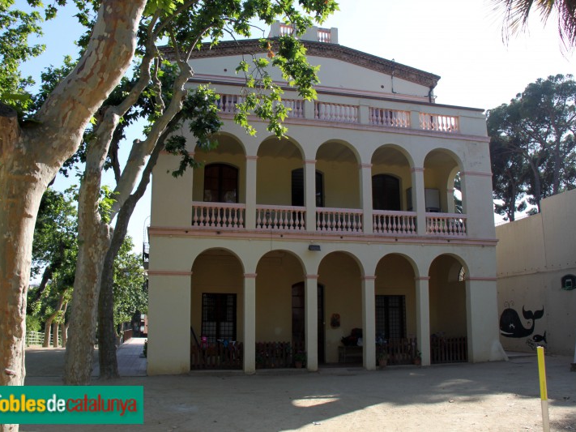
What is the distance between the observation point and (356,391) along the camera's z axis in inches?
466

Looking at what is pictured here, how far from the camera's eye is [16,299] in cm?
471

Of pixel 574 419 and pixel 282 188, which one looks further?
pixel 282 188

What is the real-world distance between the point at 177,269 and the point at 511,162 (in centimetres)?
2316

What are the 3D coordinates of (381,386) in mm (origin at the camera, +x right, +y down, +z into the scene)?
(2282, 4135, 12692)

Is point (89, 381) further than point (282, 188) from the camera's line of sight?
No

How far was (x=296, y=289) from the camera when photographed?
18.6 m

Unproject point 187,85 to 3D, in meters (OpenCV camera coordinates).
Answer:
(-3.15, -4.09, 16.23)

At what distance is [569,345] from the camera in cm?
1872

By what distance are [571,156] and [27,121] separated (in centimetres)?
3056

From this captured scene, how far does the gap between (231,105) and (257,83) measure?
1.10 meters

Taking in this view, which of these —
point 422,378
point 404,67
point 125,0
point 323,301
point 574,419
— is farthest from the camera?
point 404,67

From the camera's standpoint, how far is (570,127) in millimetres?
28488

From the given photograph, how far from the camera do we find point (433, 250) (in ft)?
56.6

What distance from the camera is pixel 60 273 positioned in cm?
2610

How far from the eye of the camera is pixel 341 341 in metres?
18.4

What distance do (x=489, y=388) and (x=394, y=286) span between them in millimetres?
7600

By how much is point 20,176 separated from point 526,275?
20523 millimetres

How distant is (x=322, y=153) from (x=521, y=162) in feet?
56.0

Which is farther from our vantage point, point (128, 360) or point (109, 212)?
point (128, 360)

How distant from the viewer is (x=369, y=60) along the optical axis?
22.2 m

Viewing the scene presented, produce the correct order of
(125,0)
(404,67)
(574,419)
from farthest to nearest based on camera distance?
(404,67) > (574,419) > (125,0)

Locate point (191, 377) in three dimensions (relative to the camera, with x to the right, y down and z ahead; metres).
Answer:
(-2.66, 4.45, 14.28)
